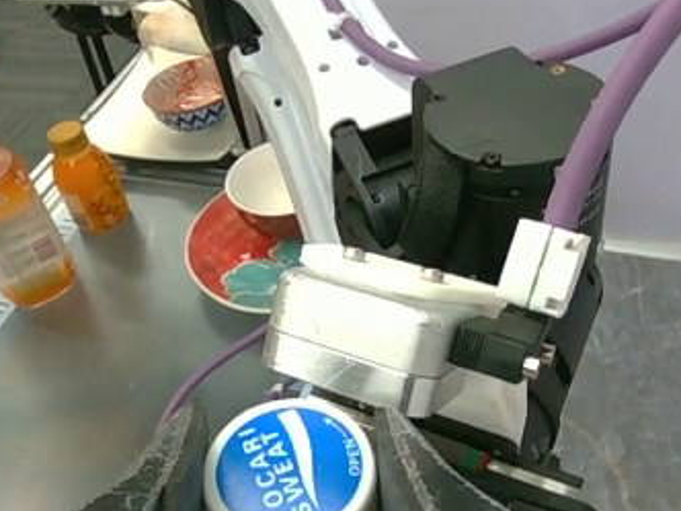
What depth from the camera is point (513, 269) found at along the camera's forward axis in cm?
17.2

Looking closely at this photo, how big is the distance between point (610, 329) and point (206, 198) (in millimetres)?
455

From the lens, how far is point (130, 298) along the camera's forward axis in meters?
0.805

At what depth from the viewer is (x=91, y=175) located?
2.771ft

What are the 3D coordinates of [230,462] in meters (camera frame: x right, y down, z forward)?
(-0.018, 0.033, 0.126)

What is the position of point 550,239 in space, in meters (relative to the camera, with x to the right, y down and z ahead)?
(0.044, -0.003, 0.169)

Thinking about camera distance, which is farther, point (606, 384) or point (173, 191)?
point (173, 191)

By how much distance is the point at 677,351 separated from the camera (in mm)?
676

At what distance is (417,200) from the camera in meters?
0.261

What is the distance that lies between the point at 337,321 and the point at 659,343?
1.900 feet

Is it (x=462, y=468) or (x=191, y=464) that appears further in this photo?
(x=462, y=468)

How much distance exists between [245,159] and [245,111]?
0.077 m

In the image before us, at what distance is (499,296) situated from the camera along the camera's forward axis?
0.173m

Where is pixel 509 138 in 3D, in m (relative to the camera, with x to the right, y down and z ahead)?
(0.048, -0.033, 0.235)

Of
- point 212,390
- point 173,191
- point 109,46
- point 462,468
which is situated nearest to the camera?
point 462,468

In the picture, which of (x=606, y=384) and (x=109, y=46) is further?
(x=109, y=46)

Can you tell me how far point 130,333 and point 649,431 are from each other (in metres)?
0.473

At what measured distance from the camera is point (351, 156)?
34.6 centimetres

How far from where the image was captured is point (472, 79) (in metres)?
0.257

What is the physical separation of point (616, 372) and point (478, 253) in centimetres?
46.4

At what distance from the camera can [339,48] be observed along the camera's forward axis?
0.381 m

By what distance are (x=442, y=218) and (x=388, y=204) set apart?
80 mm

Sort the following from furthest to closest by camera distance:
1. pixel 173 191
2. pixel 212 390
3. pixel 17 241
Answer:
pixel 173 191, pixel 17 241, pixel 212 390
